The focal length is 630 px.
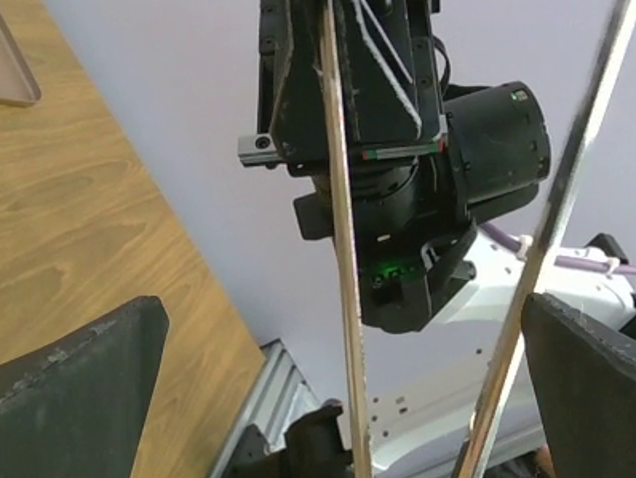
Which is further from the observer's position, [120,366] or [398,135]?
[398,135]

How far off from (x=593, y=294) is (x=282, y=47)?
0.35 m

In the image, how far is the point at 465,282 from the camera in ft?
1.26

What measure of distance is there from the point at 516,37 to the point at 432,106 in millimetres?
601

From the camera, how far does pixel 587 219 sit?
808 millimetres

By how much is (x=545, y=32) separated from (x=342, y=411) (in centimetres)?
51.6

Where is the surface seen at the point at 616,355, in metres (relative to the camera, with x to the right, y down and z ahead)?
(0.049, 0.019, 0.099)

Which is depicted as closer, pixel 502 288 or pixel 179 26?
pixel 502 288

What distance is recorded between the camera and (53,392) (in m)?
0.10

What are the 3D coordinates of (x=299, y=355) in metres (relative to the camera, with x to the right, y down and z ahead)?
(-0.027, 0.175, 0.939)

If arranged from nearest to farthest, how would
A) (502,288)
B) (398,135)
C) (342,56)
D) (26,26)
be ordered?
(342,56), (398,135), (502,288), (26,26)

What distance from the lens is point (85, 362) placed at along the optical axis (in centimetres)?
10.9

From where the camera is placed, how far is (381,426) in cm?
57.3

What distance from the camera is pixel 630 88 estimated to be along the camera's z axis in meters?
0.76

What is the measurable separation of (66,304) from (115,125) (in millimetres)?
326

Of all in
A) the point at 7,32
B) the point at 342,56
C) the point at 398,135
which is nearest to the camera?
the point at 342,56

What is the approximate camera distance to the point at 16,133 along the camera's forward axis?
62.4 centimetres

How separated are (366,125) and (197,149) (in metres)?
0.68

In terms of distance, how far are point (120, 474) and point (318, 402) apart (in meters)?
0.86

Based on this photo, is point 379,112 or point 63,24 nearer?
point 379,112

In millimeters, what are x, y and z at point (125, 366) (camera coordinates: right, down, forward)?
(-39, 26, 127)

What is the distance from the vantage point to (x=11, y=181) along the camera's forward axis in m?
0.58

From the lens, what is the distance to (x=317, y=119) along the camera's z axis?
0.711ft
